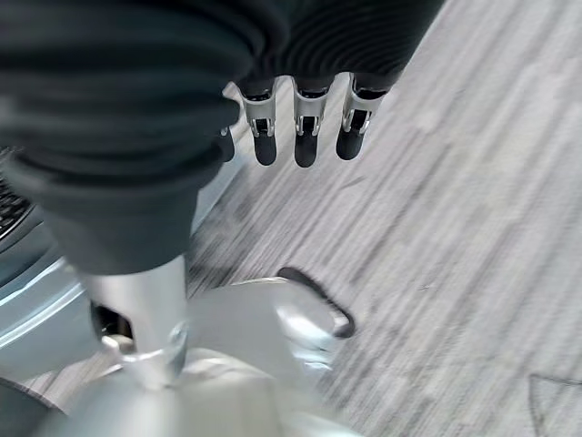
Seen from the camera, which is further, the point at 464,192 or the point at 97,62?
the point at 464,192

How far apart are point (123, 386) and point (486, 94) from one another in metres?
0.766

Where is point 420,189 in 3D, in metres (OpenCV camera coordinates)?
(0.288, -0.086, 0.573)

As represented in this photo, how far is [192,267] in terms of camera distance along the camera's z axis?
2.040 ft

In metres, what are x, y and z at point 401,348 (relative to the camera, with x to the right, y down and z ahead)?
(0.233, 0.215, 0.535)

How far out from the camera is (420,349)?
531 mm

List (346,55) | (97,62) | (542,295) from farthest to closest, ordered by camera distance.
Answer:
(542,295)
(346,55)
(97,62)

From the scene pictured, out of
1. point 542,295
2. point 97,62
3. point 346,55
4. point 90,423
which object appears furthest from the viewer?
point 542,295

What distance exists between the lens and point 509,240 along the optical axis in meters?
0.535

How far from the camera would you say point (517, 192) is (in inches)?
21.52

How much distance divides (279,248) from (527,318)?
1.539 feet

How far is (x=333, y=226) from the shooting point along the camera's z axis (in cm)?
58.6

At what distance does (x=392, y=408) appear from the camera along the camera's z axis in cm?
52.2

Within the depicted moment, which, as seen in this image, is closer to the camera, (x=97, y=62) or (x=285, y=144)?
(x=97, y=62)

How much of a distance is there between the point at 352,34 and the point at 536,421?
704 millimetres

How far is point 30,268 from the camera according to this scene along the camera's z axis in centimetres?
34.3

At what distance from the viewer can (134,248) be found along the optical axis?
5.7 cm

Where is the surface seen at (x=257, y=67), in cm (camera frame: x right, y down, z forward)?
(-0.6, -4.8, 8.4)

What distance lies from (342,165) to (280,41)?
0.552 meters

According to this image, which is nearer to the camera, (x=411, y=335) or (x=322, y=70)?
(x=322, y=70)

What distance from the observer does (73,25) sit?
0.123 feet

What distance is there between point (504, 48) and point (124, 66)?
2.711 ft

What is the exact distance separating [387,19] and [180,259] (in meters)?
0.082
